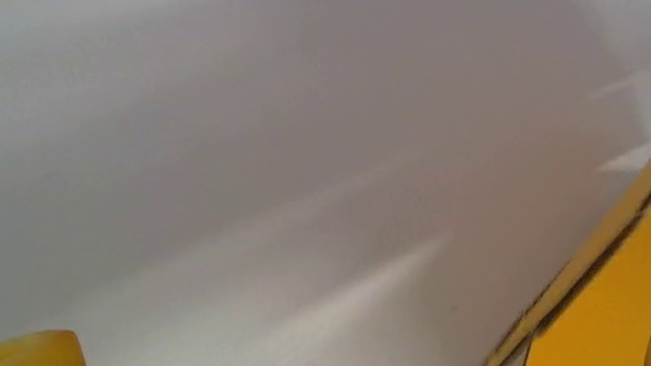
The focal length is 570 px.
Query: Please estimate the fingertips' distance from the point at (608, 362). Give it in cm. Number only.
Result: 22.4
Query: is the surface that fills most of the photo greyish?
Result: yes, most of the photo is a greyish surface.
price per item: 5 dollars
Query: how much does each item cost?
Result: 5 dollars
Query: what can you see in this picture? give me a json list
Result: ["smooth grey surface", "streaks of light", "yellow rounded tip", "yellow-orange piece with a dark line along its edge"]
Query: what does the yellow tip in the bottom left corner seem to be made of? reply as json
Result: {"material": "plastic"}
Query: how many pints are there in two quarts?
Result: there are 4 pints in two quarts.
